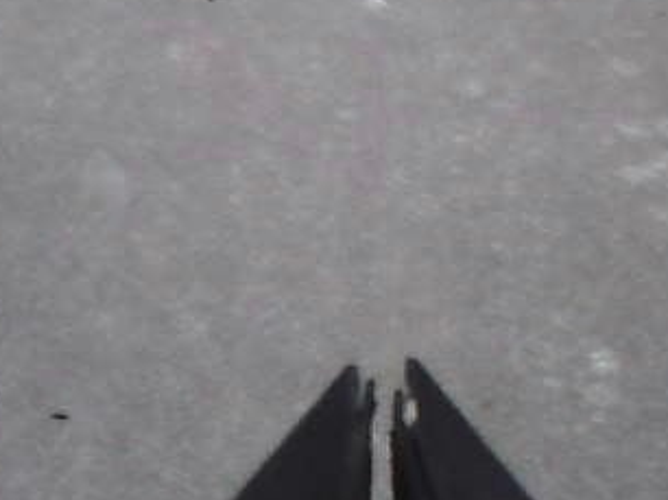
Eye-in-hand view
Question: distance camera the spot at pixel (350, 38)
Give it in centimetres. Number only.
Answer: 43.3

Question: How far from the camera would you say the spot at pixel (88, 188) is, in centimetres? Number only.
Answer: 33.0

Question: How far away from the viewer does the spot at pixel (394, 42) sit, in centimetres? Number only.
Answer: 43.5

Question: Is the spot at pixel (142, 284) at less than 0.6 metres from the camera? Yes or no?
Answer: Yes

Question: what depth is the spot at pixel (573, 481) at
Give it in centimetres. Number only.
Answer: 26.1

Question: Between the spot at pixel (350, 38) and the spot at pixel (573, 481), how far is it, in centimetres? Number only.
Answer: 23.7

